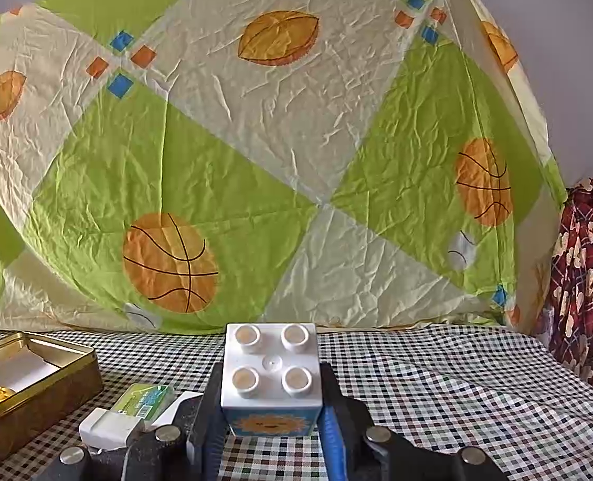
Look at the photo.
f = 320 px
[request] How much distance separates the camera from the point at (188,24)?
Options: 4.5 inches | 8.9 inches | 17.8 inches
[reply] 17.8 inches
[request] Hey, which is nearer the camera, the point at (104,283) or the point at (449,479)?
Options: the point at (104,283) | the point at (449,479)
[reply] the point at (449,479)
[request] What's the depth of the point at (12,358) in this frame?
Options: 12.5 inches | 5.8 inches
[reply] 12.5 inches
